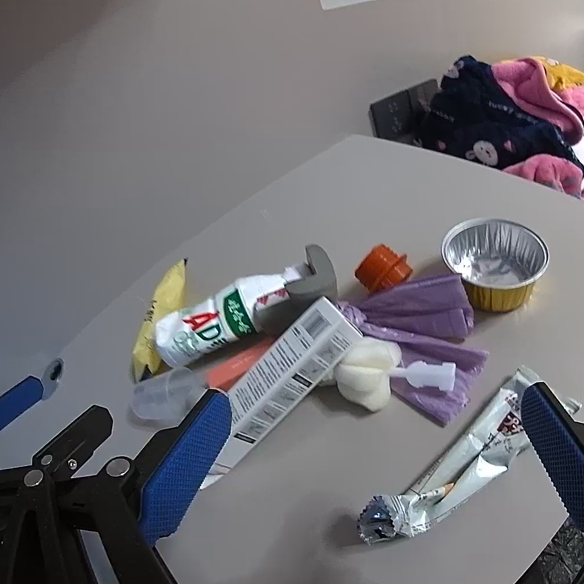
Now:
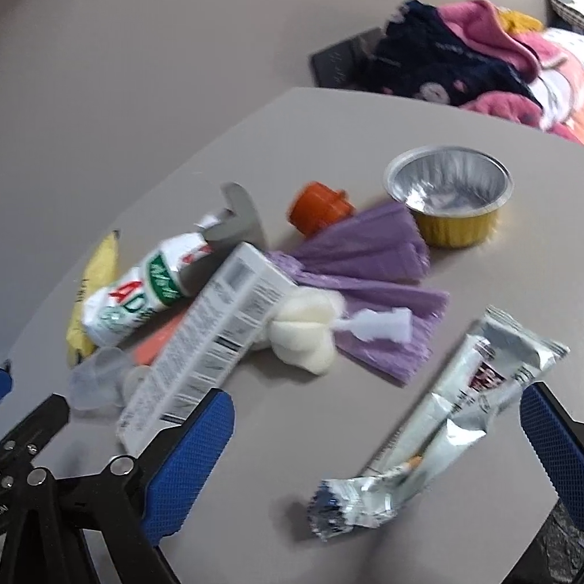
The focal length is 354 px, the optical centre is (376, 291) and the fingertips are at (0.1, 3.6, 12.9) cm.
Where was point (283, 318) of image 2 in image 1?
[350, 363]
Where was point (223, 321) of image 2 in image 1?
[301, 362]
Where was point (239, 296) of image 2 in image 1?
[317, 342]
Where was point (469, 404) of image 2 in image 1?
[496, 444]
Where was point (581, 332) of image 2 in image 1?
out of view
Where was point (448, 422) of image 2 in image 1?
[478, 457]
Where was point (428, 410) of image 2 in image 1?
[463, 447]
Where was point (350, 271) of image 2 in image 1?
[407, 326]
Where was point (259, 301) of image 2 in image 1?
[333, 348]
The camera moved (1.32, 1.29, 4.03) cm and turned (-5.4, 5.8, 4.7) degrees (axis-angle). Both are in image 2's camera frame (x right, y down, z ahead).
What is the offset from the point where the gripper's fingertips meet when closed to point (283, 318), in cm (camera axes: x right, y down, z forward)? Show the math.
In image 1: (350, 363)
Lens distortion: small
Without the rotation = (350, 363) rotated by (5.4, -5.8, -4.7) degrees = (319, 333)
Disparity in x = 319 - 283 = 36 px
Pixels from centre = 319 - 376 = -57 px
Depth = (focal length · move right - pixels from centre · move ahead) / disparity = (354 · 1.32 - (-57) · 4.03) / 36 = (467.28 - (-229.71)) / 36 = 696.99 / 36 = 19.4 cm
Right of the camera = (x - centre x) · depth / focal length = (283 - 376) · 19.4 / 354 = -5.1 cm
Down from the camera = (y - centre y) · depth / focal length = (318 - 291) · 19.4 / 354 = 1.5 cm
From the fingertips = (right, down, depth) - fingertips = (-5.1, 1.5, 19.4) - (0.1, 3.6, 12.9) = (-5.2, -2.1, 6.5) cm
Between the fingers? no
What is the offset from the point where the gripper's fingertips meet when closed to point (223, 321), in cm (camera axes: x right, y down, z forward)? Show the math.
In image 1: (301, 362)
Lens distortion: too large to triangulate
Depth by eye ≈ 16.3 cm
Right of the camera ≈ -7.5 cm
Down from the camera ≈ 1.5 cm
From the fingertips = (right, down, depth) - fingertips = (-7.5, 1.5, 16.3) - (0.1, 3.6, 12.9) = (-7.6, -2.1, 3.4) cm
Between the fingers? no
